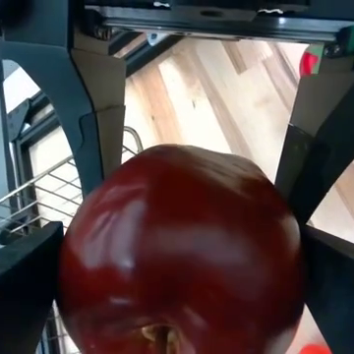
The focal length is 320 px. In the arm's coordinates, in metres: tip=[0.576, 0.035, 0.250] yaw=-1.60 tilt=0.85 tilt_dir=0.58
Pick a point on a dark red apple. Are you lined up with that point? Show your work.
Dark red apple: at (181, 245)
Where the gripper would land if it went straight down: (177, 235)
Error right in the picture ≈ 0.018 m
Error up in the picture ≈ -0.007 m
Picture right, in the arm's axes = (cos(yaw), sin(yaw)) = (cos(-1.60), sin(-1.60)) = (-0.029, -1.000)
Picture up, in the arm's axes = (-sin(yaw), cos(yaw)) = (1.000, -0.029)
Move = error right × picture right + error up × picture up = 0.018 × (-0.029, -1.000) + (-0.007) × (1.000, -0.029) = (-0.008, -0.018) m
New position = tip + move = (0.576, 0.035) + (-0.008, -0.018) = (0.568, 0.017) m
Length of the move = √((-0.008)² + (-0.018)²) = 0.01970 m
Lined up (within 0.02 m)? 0.01970 < 0.02, so yes
